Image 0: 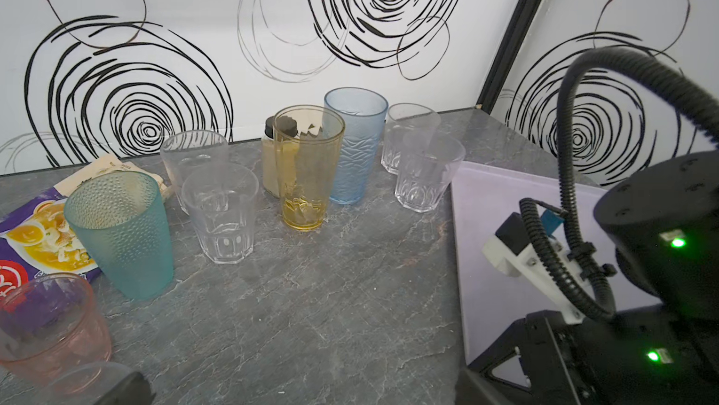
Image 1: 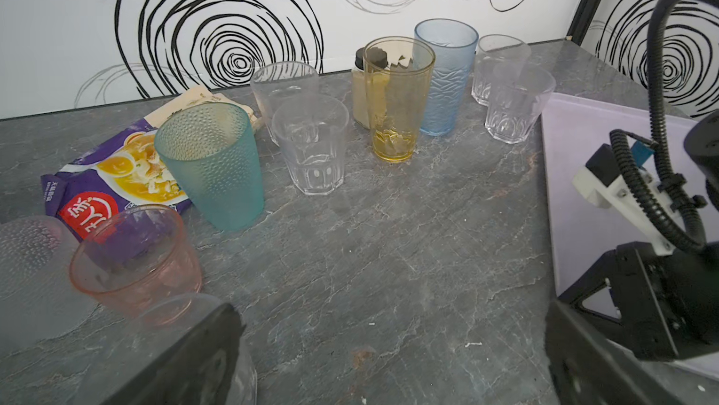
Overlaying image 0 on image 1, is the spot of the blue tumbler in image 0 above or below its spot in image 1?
below
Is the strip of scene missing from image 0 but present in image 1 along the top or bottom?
bottom
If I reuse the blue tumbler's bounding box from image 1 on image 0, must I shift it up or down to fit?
down
